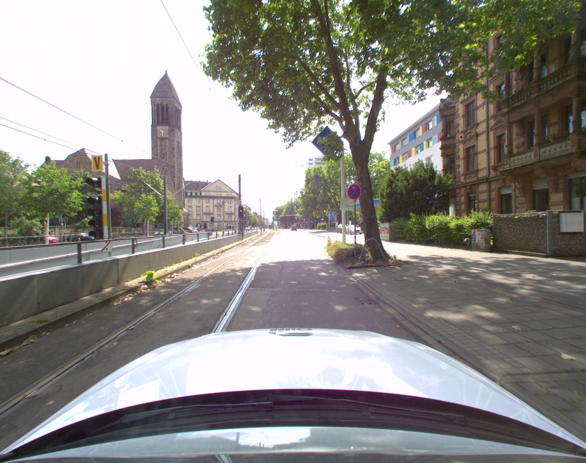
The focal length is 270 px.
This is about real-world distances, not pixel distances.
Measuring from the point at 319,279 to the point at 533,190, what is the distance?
55.6 ft

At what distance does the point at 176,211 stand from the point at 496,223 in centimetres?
5345

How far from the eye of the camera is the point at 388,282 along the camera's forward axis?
7052mm

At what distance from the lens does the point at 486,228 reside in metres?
12.5

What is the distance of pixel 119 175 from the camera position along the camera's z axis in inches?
2656

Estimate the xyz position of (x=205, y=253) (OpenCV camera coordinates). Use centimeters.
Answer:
(-466, 115, 1392)

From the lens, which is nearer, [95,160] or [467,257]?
[95,160]

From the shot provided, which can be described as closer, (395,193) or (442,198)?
(442,198)

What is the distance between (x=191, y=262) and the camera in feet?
33.5

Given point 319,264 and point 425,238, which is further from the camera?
point 425,238

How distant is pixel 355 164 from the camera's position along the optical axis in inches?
443

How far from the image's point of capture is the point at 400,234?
69.1ft

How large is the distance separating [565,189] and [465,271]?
12479 millimetres

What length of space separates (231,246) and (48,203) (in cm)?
1820

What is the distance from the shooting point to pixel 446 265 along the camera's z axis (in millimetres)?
8746

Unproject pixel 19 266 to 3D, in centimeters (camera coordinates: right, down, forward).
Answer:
(-1254, 158, 1187)

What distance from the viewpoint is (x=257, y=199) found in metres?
57.8

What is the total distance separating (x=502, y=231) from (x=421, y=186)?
941 centimetres

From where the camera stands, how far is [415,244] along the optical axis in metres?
17.5

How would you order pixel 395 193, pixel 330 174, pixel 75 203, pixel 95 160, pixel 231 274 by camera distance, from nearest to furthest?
pixel 95 160
pixel 231 274
pixel 395 193
pixel 75 203
pixel 330 174

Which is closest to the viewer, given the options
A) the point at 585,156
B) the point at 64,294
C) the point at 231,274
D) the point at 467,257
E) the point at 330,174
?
the point at 64,294

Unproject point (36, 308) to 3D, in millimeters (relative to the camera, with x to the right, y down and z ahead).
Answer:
(-4141, 1216, 4199)

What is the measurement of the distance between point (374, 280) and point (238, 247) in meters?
14.2
